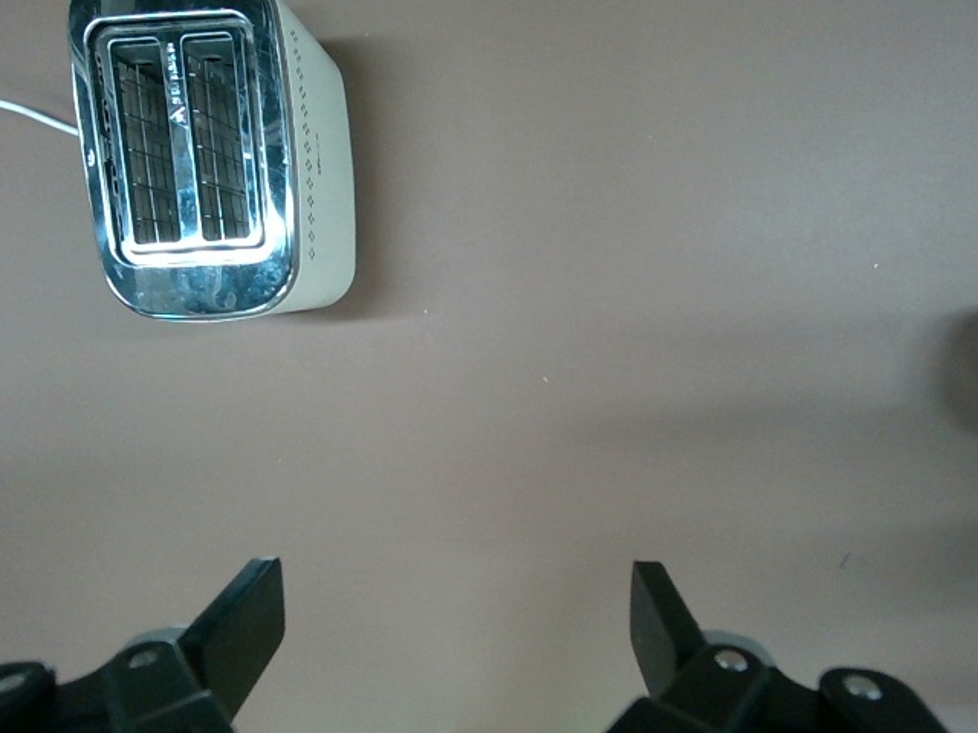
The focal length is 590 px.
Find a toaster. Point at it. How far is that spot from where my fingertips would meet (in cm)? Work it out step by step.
Where the fingertips would meet: pixel (456, 596), depth ~ 16.4 cm
Toaster: pixel (211, 100), depth ~ 44.3 cm
Ahead = object depth - fingertip depth = 44.3 - 16.4 = 27.9 cm
Right of the fingertips ~ -20.3 cm
Down from the fingertips ~ -26.9 cm
Straight-line distance = sqrt(ahead**2 + right**2 + down**2) = sqrt(27.9**2 + (-20.3)**2 + (-26.9)**2) = 43.8 cm
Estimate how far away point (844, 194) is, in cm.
56.7
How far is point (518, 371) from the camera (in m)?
0.605
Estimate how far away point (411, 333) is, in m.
0.604
